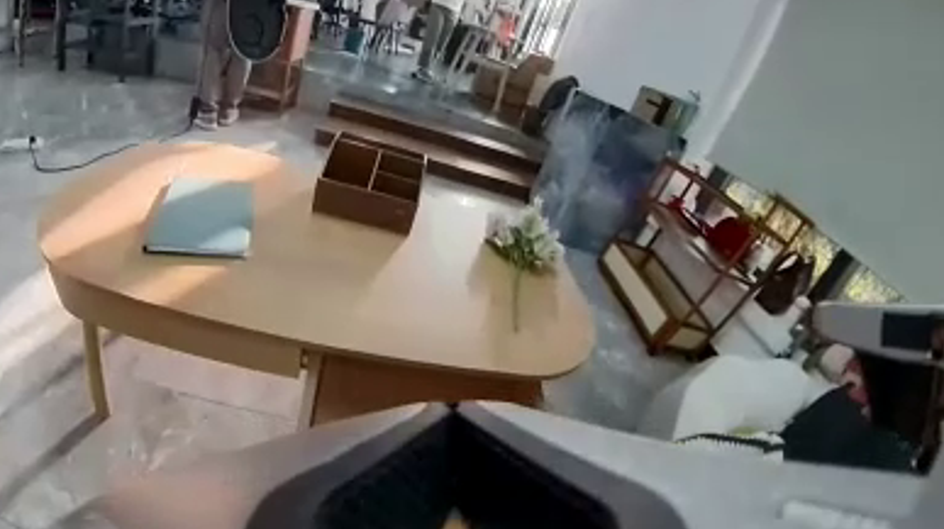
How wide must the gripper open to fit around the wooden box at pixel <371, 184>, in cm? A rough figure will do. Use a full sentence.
The breadth of the wooden box at pixel <371, 184> is about 20cm.
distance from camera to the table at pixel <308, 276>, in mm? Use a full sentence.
The table at pixel <308, 276> lies at roughly 506mm from the camera.
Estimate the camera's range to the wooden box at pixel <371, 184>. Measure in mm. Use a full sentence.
The camera sees the wooden box at pixel <371, 184> at a depth of 655mm.
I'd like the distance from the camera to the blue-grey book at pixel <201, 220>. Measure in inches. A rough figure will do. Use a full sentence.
The estimated depth of the blue-grey book at pixel <201, 220> from the camera is 20in.
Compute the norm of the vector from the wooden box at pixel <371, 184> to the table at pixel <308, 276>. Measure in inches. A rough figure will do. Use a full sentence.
Taking depth into account, the wooden box at pixel <371, 184> and the table at pixel <308, 276> are 9in apart.
